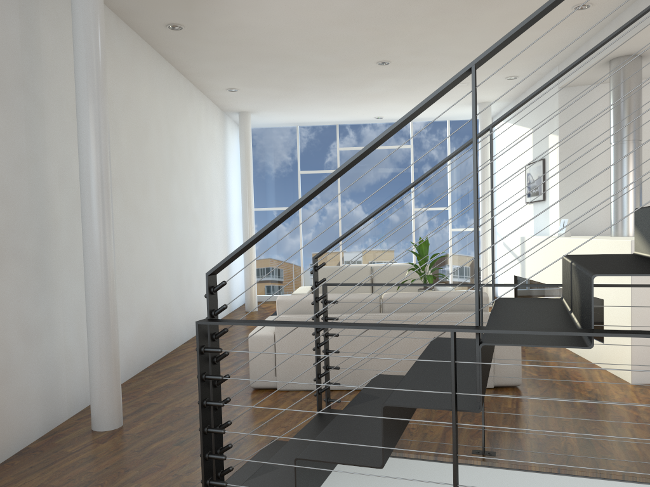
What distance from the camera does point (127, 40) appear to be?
152 inches

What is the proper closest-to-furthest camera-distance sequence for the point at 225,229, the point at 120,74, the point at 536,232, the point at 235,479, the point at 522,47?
the point at 235,479 < the point at 120,74 < the point at 522,47 < the point at 536,232 < the point at 225,229

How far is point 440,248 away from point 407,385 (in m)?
6.30

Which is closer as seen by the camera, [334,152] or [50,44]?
[50,44]

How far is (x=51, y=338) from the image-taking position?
9.22 feet

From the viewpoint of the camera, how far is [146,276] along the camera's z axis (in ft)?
13.5

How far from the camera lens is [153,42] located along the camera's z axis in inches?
167

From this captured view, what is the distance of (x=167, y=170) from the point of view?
15.2 ft

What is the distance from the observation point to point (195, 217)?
5415 mm

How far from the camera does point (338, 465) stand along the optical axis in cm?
247

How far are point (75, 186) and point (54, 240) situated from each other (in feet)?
1.25

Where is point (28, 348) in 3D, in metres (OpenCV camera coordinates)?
(-1.37, 0.42, 2.61)

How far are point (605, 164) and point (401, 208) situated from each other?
10.0 ft

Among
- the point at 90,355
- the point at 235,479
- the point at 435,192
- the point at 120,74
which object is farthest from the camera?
the point at 435,192

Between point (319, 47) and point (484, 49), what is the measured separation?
4.45 ft

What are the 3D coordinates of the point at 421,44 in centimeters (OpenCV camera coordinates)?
(76, -169, 444)

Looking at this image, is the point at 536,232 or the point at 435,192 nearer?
the point at 536,232

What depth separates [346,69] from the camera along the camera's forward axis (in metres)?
5.08

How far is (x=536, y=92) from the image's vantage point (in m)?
2.08

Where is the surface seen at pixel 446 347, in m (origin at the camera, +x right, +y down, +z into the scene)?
(0.45, 0.33, 2.09)

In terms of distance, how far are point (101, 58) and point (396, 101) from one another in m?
4.22

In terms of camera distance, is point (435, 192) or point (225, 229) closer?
point (225, 229)

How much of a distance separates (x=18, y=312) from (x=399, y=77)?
405 cm
